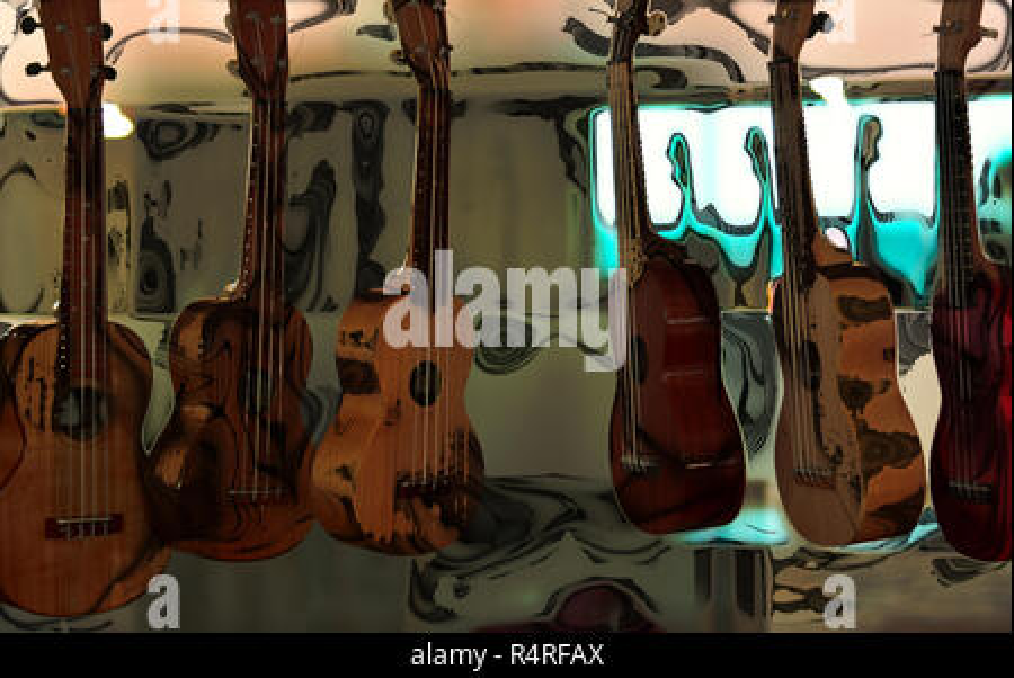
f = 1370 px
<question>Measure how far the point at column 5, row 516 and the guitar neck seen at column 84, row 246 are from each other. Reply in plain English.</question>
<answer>About 0.26 m, straight-line.</answer>
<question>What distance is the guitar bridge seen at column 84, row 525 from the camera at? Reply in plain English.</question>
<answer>I'd say 1.26 m.</answer>
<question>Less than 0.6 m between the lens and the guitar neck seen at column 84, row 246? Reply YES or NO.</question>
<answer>NO</answer>
